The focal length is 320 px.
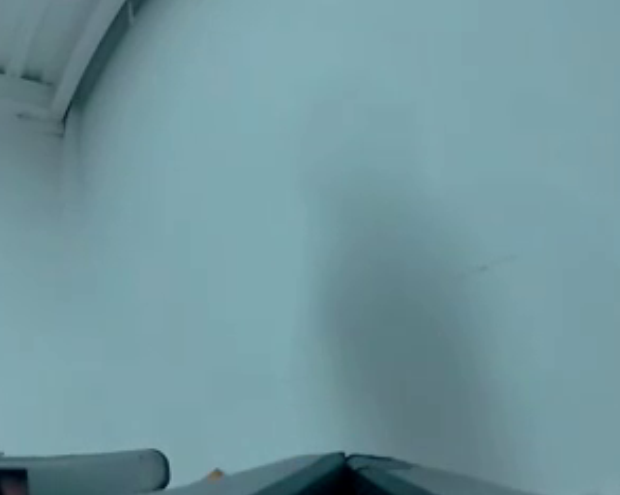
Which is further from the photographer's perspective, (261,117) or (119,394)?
(119,394)

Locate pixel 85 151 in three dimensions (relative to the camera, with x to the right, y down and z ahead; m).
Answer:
(-1.164, -0.526, 1.511)

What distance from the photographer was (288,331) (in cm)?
60.4

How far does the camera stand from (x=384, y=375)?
0.477 metres

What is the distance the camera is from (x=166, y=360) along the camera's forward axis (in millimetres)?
862

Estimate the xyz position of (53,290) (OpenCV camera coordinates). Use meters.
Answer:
(-1.250, 0.169, 1.349)

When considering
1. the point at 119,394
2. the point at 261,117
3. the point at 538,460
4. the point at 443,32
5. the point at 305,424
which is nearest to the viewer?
the point at 538,460

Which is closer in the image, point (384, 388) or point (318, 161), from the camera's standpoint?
point (384, 388)

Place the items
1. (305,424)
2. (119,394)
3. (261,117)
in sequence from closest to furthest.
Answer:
(305,424)
(261,117)
(119,394)

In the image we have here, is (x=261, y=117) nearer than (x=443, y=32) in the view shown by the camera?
No

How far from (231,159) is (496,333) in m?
0.668

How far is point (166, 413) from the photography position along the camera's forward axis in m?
0.852

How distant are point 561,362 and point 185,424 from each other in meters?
0.901

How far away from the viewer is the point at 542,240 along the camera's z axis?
0.362m

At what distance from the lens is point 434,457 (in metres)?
0.405

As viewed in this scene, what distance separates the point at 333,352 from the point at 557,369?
14.07 inches

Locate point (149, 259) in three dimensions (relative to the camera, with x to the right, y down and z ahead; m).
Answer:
(-0.503, 0.027, 0.961)

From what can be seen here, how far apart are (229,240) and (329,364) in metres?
0.368

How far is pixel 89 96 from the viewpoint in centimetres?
163.9

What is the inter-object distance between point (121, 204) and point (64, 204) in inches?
29.91

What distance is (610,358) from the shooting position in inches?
11.27

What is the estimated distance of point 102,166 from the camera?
51.96 inches

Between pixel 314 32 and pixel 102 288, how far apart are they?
116.4 cm
